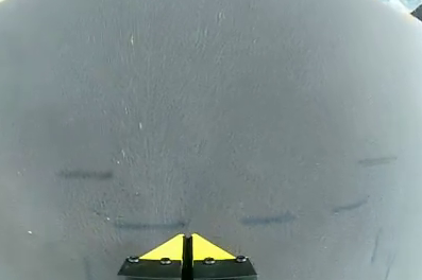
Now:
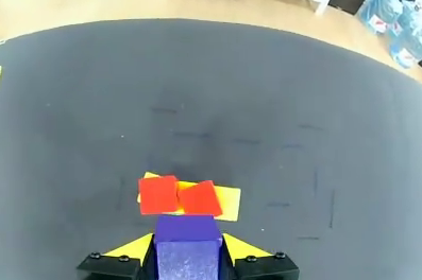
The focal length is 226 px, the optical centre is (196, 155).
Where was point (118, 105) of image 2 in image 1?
[5, 165]
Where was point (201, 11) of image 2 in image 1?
out of view
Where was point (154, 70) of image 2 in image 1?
[49, 77]
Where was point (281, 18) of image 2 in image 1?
out of view
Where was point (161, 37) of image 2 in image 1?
[62, 5]
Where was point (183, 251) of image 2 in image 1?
moved
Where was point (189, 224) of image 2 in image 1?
moved
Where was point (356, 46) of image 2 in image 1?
out of view
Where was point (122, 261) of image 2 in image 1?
on the gripper
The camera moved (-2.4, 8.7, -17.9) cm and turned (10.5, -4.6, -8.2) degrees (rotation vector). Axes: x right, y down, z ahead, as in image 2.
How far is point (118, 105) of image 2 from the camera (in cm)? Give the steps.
Match in image 1: (5, 165)
Lens distortion: too large to triangulate
Depth ≈ 31.9 cm
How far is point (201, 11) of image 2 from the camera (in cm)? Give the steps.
Match in image 1: out of view, so can't triangulate
Depth ≈ 118.6 cm
